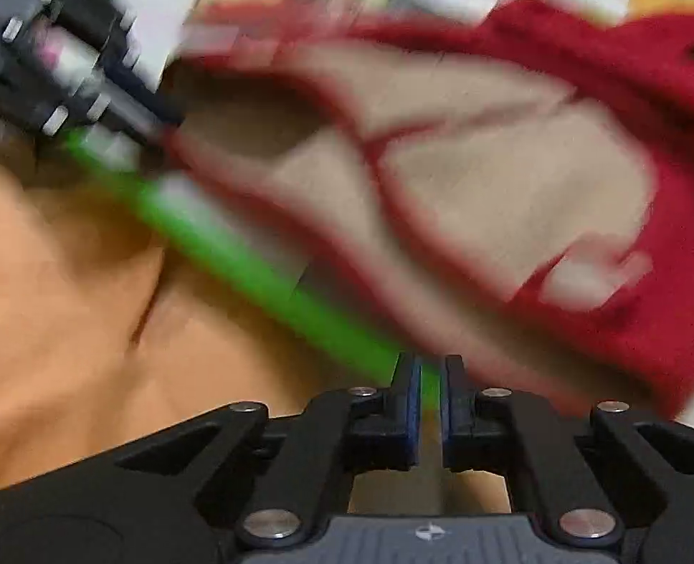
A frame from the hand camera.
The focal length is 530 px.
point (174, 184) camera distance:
27.9cm
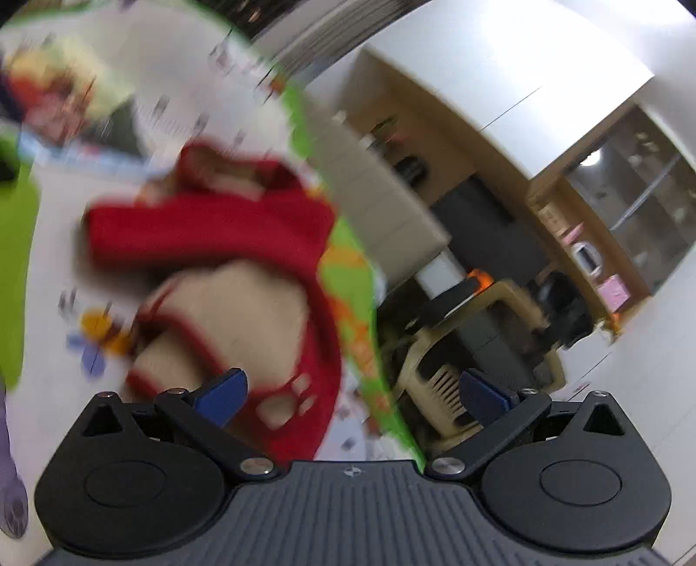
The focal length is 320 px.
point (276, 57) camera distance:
209.9cm
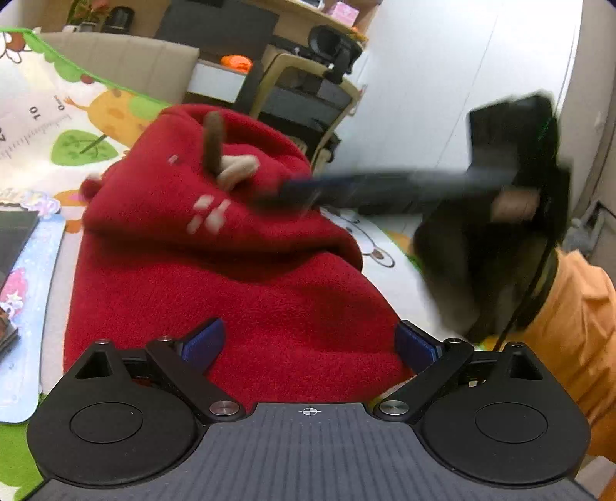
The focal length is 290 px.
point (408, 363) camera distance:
12.1cm
